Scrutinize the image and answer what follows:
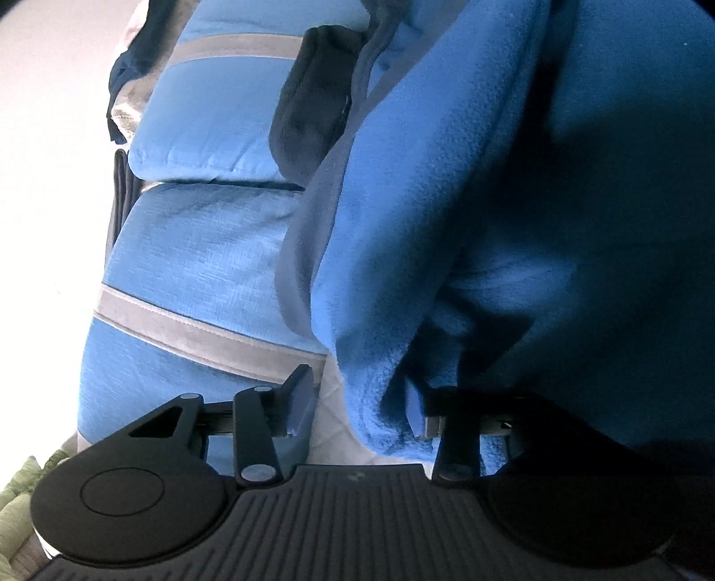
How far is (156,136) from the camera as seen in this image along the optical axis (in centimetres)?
34.0

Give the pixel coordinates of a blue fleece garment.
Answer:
[491, 201]

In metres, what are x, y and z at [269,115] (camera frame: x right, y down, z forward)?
(-0.107, -0.220, 0.337)

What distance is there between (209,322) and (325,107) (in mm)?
247

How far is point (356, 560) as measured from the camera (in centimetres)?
3.9

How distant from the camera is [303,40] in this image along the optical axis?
26.3 cm

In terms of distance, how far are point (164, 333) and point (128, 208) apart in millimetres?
263

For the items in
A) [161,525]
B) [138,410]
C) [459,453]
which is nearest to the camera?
[161,525]

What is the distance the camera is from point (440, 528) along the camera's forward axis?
1.79 inches

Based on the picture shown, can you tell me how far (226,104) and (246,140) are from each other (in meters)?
0.061

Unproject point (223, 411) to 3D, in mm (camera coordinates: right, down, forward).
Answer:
(-40, 32, 87)

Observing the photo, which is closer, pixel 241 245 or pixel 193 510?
pixel 193 510

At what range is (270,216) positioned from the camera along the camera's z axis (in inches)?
13.19

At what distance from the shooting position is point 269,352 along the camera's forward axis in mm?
336

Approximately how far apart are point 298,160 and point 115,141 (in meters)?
0.584

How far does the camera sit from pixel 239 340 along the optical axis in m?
0.328

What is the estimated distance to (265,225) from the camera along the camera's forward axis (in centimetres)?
33.2

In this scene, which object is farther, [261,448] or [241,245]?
[241,245]
